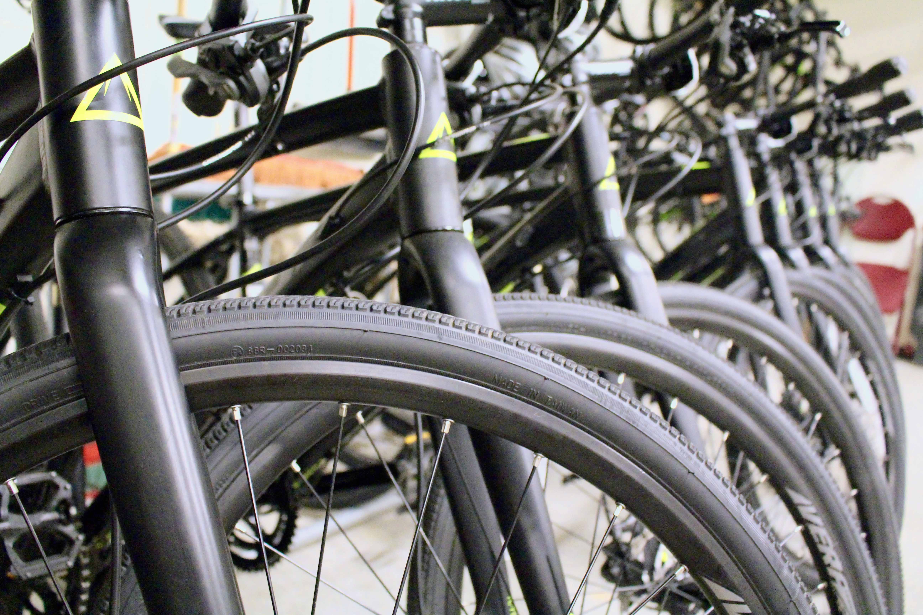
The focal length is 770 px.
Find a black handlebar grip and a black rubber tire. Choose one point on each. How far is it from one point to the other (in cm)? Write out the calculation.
Black handlebar grip: pixel (870, 78), depth: about 121.6 cm
Black rubber tire: pixel (869, 363), depth: about 124.8 cm
Offset in the image plane: about 45.1 cm
Depth offset = 124.8 - 121.6 = 3.2 cm
Total distance = sqrt(offset in the image plane^2 + depth offset^2) = sqrt(45.1^2 + 3.2^2) = 45.2 cm
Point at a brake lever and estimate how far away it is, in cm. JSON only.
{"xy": [204, 77], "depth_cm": 67.3}
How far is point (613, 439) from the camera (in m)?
0.53
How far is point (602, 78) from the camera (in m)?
0.91
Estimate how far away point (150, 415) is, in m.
0.47
